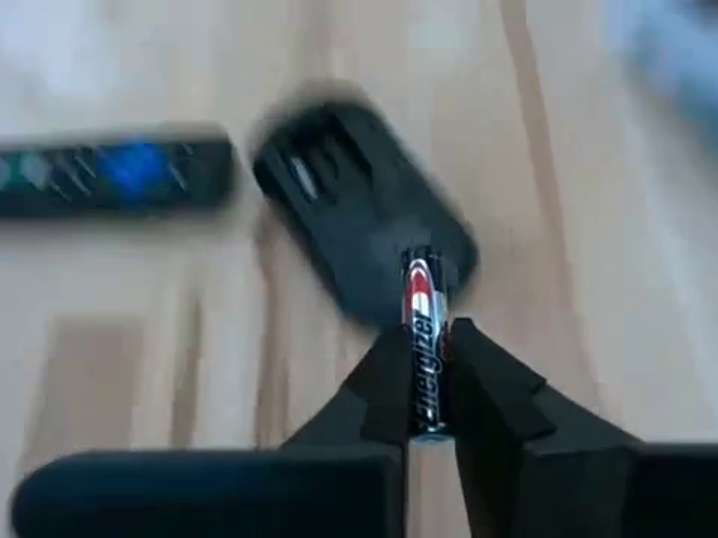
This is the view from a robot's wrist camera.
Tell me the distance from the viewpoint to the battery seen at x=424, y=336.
about 97 mm
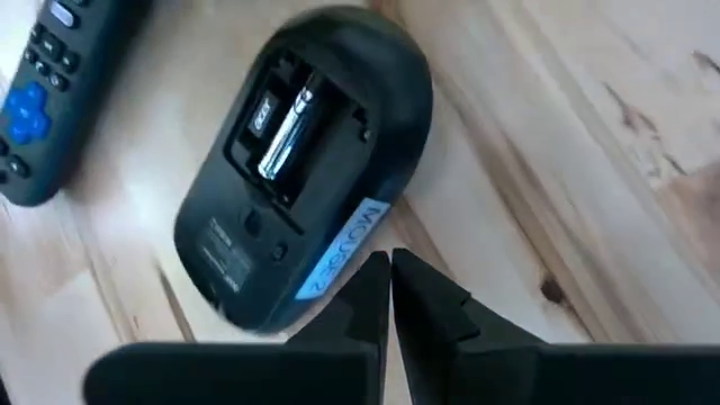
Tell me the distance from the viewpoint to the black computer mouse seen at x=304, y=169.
about 105 mm
